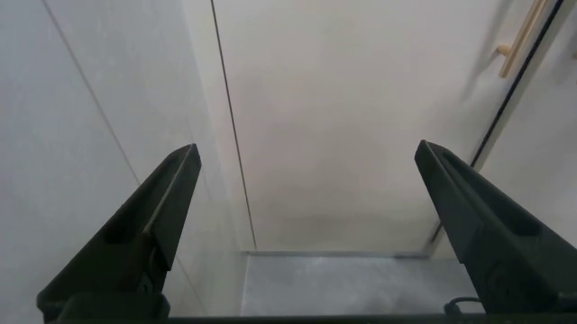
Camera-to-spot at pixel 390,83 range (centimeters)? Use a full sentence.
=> The spot at pixel 390,83 appears at a camera distance of 48.6 centimetres.
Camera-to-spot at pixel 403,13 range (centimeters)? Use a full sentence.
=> The spot at pixel 403,13 appears at a camera distance of 41.1 centimetres.
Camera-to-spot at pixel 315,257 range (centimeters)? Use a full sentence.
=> The spot at pixel 315,257 appears at a camera distance of 80.2 centimetres.
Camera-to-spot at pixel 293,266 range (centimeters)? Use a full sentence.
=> The spot at pixel 293,266 appears at a camera distance of 78.3 centimetres.
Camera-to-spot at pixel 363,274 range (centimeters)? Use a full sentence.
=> The spot at pixel 363,274 appears at a camera distance of 77.0 centimetres.
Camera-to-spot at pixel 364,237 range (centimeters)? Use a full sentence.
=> The spot at pixel 364,237 appears at a camera distance of 80.6 centimetres.
